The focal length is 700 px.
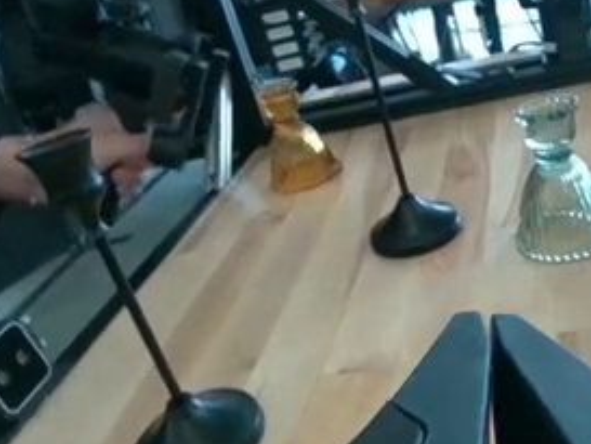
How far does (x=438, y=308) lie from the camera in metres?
0.41

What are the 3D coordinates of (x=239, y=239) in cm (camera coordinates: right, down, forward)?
(-4.3, 1.5, 60.3)

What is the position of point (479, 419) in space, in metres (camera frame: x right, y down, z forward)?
(0.019, 0.020, 0.068)

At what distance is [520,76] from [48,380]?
514 mm

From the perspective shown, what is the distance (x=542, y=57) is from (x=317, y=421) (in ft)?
1.69

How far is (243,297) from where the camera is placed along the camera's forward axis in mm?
510

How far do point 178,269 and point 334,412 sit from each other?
0.26m

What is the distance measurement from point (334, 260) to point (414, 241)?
0.06 m

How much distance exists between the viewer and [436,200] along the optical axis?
55.2cm

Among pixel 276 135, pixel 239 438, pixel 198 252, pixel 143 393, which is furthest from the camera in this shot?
pixel 276 135

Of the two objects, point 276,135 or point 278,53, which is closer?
point 276,135

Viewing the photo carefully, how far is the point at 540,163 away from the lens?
0.42 metres

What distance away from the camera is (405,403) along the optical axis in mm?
73

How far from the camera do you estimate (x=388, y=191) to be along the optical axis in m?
0.59

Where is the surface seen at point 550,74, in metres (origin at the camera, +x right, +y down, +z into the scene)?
(0.263, -0.153, 0.692)

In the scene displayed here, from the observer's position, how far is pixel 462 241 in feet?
1.56

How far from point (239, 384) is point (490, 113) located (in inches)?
16.00

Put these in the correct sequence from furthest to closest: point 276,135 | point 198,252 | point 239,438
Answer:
point 276,135 > point 198,252 > point 239,438

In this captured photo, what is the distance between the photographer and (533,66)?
2.357ft

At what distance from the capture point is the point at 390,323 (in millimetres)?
416

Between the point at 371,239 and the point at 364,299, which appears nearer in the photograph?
the point at 364,299

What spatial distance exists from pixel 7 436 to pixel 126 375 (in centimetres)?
7.1

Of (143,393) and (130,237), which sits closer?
(143,393)
